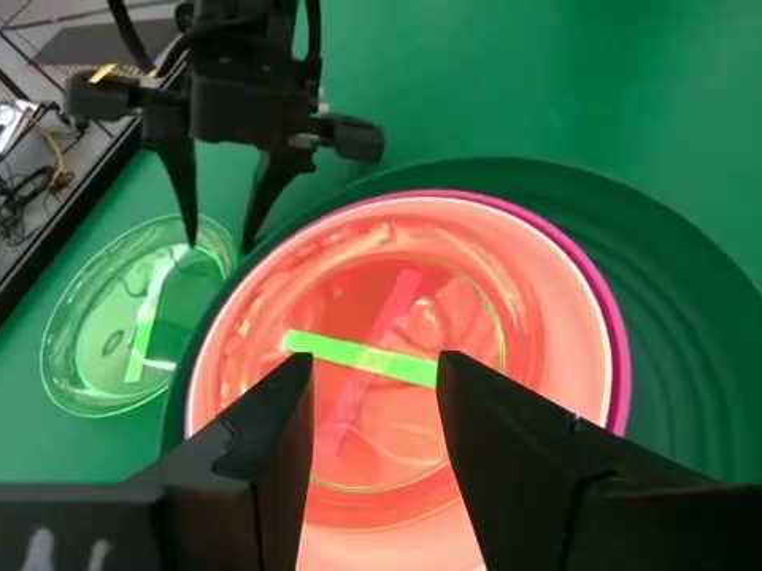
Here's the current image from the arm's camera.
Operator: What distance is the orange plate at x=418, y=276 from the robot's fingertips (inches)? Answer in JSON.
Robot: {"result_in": 5.8}
